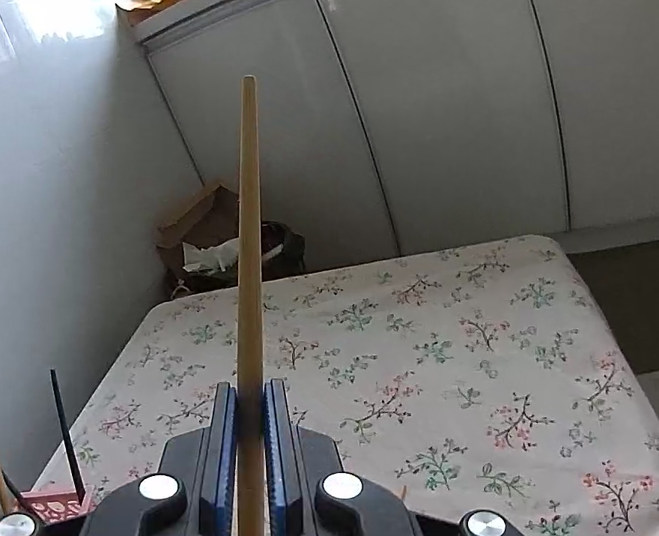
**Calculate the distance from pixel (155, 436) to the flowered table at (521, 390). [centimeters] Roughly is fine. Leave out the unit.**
36

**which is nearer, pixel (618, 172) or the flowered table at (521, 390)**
flowered table at (521, 390)

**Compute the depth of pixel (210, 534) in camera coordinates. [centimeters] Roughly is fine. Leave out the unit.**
7

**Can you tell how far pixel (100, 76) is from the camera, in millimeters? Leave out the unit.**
751

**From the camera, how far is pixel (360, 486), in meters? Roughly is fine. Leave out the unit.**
0.08

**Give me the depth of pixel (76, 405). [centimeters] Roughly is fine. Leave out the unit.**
61

